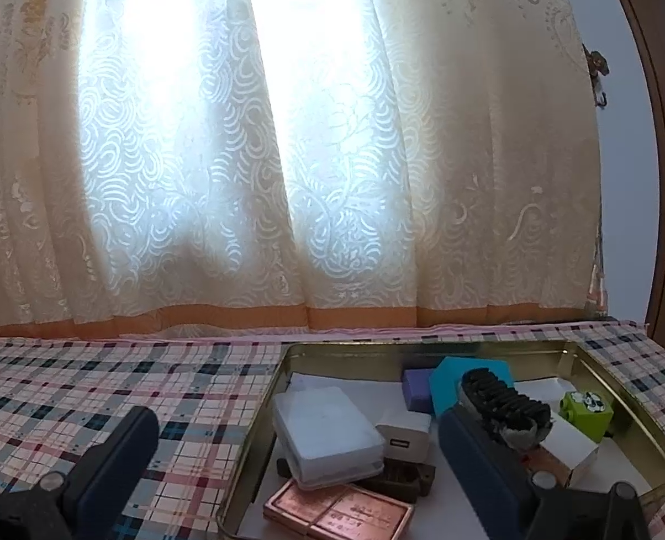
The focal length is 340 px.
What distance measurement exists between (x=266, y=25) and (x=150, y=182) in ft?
0.829

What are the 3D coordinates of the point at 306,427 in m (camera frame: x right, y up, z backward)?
(-0.014, -0.092, -0.182)

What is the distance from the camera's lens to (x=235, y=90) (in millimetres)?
330

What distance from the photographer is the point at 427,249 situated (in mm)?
417

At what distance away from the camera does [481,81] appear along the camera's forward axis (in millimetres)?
349

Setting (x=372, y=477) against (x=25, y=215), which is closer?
(x=372, y=477)

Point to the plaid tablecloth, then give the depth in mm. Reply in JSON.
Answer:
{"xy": [48, 393], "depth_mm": 262}

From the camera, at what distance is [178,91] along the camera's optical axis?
0.364 metres

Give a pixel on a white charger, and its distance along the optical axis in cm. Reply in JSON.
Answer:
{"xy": [404, 435], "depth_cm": 18.6}

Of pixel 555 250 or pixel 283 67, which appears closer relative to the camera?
pixel 283 67

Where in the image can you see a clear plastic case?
(327, 435)

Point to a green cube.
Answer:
[586, 413]

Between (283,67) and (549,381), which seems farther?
(283,67)

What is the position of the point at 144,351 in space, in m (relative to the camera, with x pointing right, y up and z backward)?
(-0.239, -0.100, -0.374)

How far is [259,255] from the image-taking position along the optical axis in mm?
397

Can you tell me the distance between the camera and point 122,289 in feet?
1.290

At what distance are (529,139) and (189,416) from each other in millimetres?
503

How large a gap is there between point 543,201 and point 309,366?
0.376 metres

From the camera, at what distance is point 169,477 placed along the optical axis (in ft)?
0.609

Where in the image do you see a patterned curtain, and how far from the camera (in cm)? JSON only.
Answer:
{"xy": [252, 156], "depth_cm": 35.5}

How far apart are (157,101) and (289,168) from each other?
0.209m

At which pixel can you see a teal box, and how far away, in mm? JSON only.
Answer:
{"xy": [445, 384], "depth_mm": 229}

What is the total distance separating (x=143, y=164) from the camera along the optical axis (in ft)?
1.249
